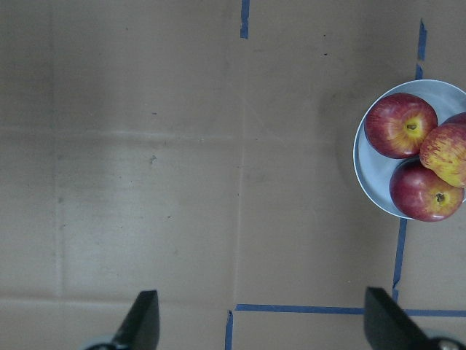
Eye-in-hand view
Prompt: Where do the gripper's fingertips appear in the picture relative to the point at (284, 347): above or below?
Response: The gripper's fingertips appear above the point at (284, 347) in the picture.

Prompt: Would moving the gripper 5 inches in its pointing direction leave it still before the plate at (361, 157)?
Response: yes

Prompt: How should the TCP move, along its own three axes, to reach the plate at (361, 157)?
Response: The gripper should go 15.4 centimetres right, 5.5 centimetres up and 28.9 centimetres forward.

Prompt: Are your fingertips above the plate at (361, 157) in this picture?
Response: No.

